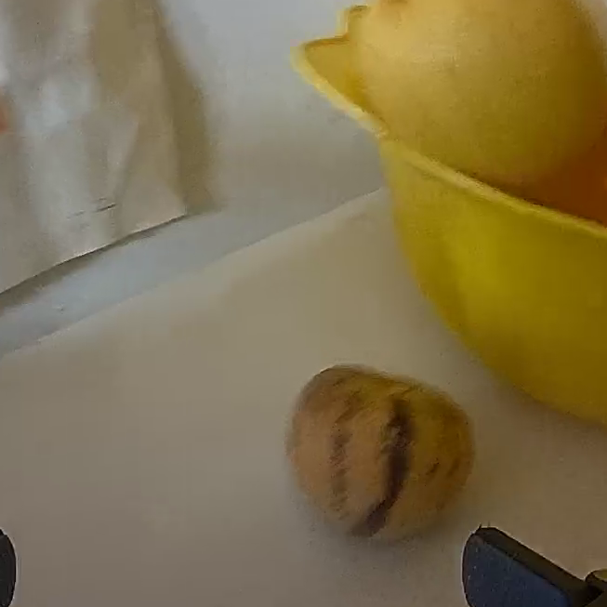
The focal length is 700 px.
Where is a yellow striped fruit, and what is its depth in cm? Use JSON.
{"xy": [378, 453], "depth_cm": 16.3}
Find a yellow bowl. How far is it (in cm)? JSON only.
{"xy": [602, 322], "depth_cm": 14.6}
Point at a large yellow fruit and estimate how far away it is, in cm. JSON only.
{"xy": [481, 62], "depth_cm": 11.5}
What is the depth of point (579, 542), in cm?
17.6
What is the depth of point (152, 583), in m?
0.191
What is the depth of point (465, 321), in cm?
20.2
